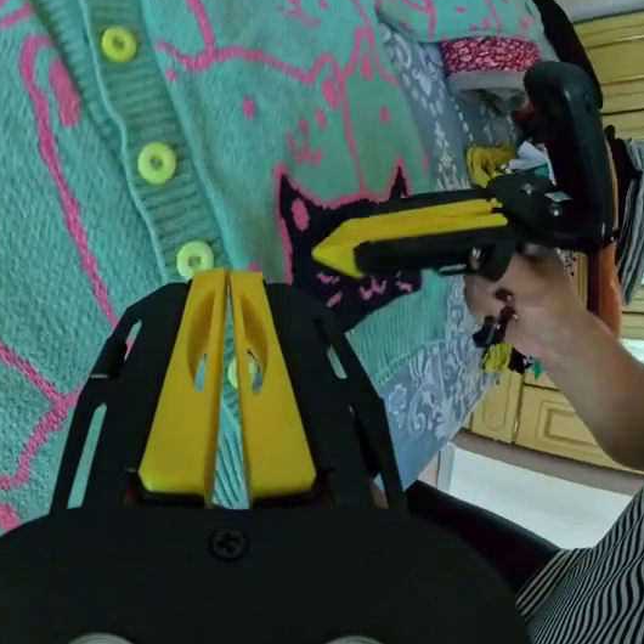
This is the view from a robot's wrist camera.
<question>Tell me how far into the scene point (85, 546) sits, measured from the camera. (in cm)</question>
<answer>4.1 cm</answer>
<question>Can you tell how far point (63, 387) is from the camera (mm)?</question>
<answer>186 mm</answer>
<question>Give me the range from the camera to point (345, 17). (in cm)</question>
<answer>32.5 cm</answer>
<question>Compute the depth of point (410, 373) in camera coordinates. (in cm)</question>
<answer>53.1 cm</answer>
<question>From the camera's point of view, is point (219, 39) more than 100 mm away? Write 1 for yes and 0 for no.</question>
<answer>1</answer>
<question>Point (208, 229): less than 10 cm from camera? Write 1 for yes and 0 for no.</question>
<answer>0</answer>
